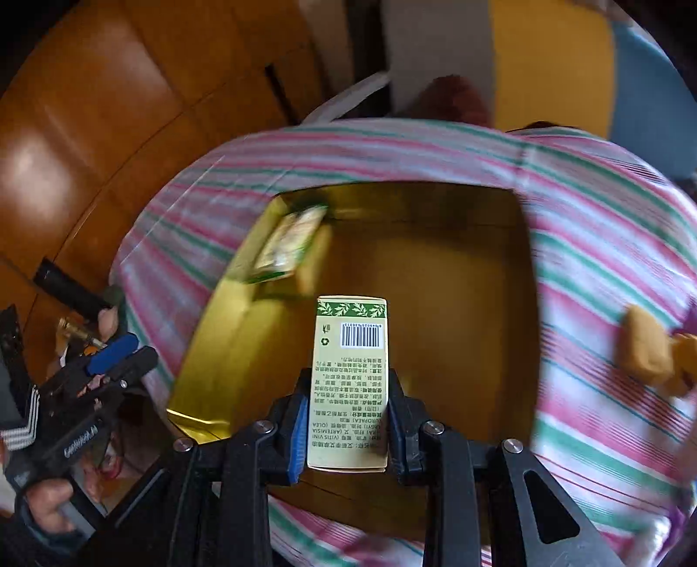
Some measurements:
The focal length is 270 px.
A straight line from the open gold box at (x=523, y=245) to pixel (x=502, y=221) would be 48 millimeters long.
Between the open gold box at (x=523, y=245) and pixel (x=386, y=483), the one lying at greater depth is the open gold box at (x=523, y=245).
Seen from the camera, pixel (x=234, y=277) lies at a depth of 267 millimeters.
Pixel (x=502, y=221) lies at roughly 233 millimeters from the camera.
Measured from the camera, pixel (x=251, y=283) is 289 millimeters away.
